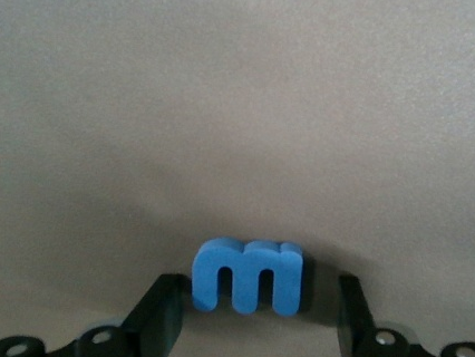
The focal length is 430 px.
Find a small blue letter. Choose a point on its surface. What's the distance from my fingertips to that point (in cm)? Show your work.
Where the fingertips would meet: at (259, 308), depth ≈ 16.4 cm
Small blue letter: at (257, 257), depth ≈ 13.9 cm
Ahead = object depth − fingertip depth = 13.9 − 16.4 = -2.5 cm
Right of the fingertips ≈ 0.1 cm
Down from the fingertips ≈ -2.6 cm
Total distance = √(ahead² + right² + down²) = √((-2.5)² + 0.1² + (-2.6)²) = 3.6 cm
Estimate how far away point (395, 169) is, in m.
0.14
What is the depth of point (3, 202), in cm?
14.3
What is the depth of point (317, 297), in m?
0.15
